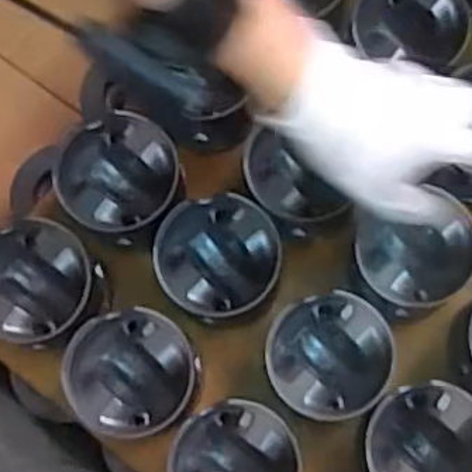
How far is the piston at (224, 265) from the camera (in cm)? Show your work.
Opposite edges: (151, 257), (282, 257)
True size ≈ 9.8 cm
Apparent size = 282 − 151 = 131 px
Focal length ≈ 800 px
Distance from the camera = focal length × true size / apparent size = 800 × 9.8 / 131 = 59.8 cm
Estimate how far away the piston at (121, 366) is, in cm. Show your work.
Opposite edges: (60, 373), (198, 373)
True size ≈ 10.1 cm
Apparent size = 198 − 60 = 138 px
Distance from the camera = focal length × true size / apparent size = 800 × 10.1 / 138 = 58.6 cm
